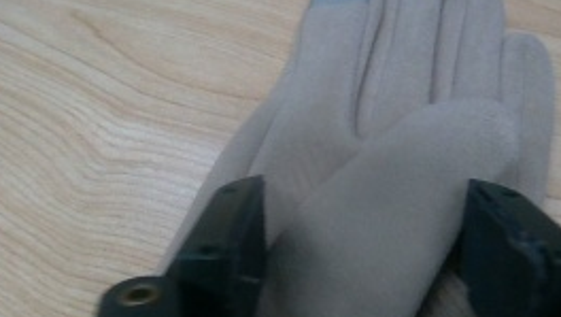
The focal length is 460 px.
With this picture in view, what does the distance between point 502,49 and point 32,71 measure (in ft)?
0.477

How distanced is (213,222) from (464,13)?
0.100 metres

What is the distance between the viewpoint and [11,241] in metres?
0.124

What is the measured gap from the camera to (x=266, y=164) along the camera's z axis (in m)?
0.105

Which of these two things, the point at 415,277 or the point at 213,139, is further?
the point at 213,139

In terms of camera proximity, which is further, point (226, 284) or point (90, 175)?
point (90, 175)

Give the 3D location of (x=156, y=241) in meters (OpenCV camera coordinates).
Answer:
(-0.032, 0.021, 0.120)

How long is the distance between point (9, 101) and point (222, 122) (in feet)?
0.226

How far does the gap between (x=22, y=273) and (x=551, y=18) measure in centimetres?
17.7

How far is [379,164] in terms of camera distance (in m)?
0.093

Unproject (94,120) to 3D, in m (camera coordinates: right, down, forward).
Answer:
(-0.056, -0.011, 0.145)

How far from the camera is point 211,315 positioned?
69 mm

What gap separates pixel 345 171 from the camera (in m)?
0.095

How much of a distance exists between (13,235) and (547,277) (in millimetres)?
125

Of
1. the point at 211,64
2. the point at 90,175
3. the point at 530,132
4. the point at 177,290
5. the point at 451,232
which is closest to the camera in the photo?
the point at 177,290

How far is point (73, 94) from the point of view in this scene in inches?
5.98

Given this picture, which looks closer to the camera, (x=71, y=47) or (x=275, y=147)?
(x=275, y=147)

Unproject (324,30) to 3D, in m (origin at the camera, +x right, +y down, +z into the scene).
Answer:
(0.012, -0.035, 0.130)

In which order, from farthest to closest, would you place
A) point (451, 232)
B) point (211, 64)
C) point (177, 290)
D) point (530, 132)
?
point (211, 64)
point (530, 132)
point (451, 232)
point (177, 290)

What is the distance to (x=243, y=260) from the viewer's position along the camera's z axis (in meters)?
0.074

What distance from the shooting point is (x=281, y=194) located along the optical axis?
0.101 meters

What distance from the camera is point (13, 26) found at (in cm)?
17.3

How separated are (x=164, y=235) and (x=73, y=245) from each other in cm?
2.4
